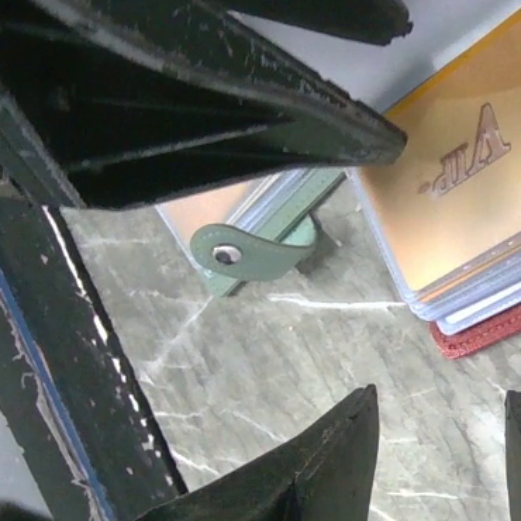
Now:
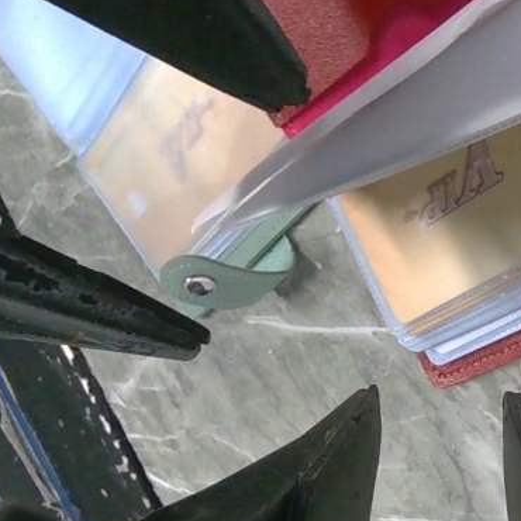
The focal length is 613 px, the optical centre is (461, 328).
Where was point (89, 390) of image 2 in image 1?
[120, 370]
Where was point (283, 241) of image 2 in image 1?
[306, 220]
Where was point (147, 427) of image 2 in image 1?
[172, 405]
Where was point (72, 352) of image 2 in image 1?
[106, 333]
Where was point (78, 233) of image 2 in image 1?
[117, 218]
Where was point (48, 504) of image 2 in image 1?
[77, 482]
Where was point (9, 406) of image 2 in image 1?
[45, 385]
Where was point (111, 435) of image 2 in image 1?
[139, 414]
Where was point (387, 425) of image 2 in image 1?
[401, 401]
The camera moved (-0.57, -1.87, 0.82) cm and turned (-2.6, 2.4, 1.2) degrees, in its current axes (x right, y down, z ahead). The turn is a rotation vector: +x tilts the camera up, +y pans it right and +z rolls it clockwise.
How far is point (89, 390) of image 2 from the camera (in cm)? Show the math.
Same point in image 1: (120, 370)
Lens distortion: small
Without the rotation = (120, 370) rotated by (2.6, -2.4, -1.2) degrees = (87, 350)
Parallax in y = 350 - 390 = -40 px
Pixels from centre = 350 - 328 = 22 px
Depth = (focal length * move down - pixels from centre * move ahead) / parallax = (613 * (-1.87) - 22 * 0.82) / (-40) = (-1146.31 - 18.04) / (-40) = -1164.35 / (-40) = 29.1 cm
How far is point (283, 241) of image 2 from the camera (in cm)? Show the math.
Same point in image 1: (306, 220)
Lens distortion: small
Without the rotation = (306, 220) rotated by (2.6, -2.4, -1.2) degrees = (274, 193)
Parallax in y = 193 - 241 = -48 px
Pixels from centre = 193 - 328 = -135 px
Depth = (focal length * move down - pixels from centre * move ahead) / parallax = (613 * (-1.87) - (-135) * 0.82) / (-48) = (-1146.31 - (-110.7)) / (-48) = -1035.61 / (-48) = 21.6 cm
